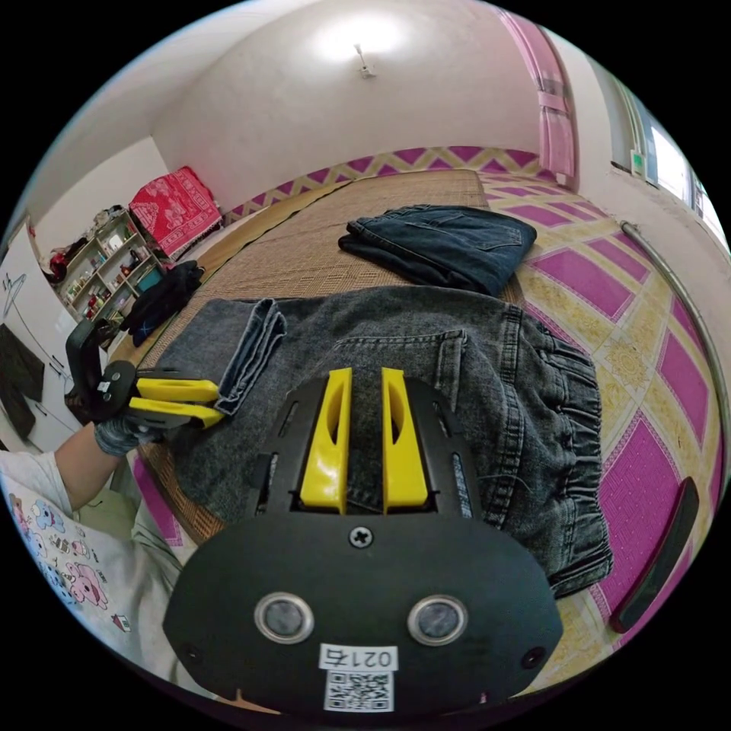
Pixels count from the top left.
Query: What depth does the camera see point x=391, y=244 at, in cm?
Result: ~36.8 cm
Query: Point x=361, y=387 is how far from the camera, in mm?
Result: ~212 mm
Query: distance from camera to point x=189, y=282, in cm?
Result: ~60.4 cm
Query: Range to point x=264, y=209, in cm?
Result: ~181.9 cm
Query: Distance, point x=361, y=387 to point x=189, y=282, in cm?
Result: ~84.9 cm
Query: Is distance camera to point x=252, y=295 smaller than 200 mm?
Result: no
